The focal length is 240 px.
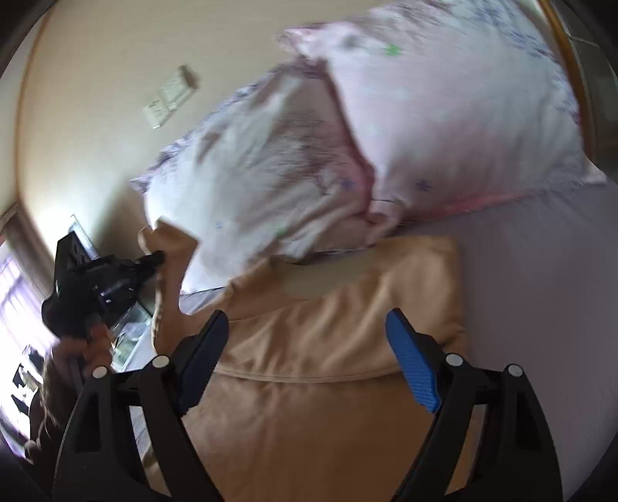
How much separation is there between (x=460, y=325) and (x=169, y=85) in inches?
29.35

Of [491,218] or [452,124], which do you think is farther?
[491,218]

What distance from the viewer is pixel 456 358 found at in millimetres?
70

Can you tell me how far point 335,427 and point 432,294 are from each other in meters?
0.166

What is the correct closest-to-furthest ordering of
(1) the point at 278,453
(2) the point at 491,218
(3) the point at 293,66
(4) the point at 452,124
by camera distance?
(1) the point at 278,453 < (4) the point at 452,124 < (2) the point at 491,218 < (3) the point at 293,66

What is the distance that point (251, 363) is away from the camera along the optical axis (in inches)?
11.05

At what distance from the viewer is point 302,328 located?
11.57 inches

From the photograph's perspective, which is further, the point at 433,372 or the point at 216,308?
the point at 216,308

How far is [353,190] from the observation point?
1.234ft

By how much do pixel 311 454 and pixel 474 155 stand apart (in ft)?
1.286

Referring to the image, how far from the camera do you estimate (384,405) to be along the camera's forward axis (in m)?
0.167

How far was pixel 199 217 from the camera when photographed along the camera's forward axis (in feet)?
1.397

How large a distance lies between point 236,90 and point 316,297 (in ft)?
1.537

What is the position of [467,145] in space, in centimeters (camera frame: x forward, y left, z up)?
(23.9, -21.0, 14.2)

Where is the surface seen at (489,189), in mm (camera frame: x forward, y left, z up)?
(278, -279, 98)

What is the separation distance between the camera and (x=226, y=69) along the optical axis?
388 millimetres

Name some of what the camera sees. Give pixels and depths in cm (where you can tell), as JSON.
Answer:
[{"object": "beige wall", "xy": [97, 77]}, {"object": "switch plate", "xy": [170, 97], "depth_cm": 43.5}]

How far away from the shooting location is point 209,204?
0.407 metres
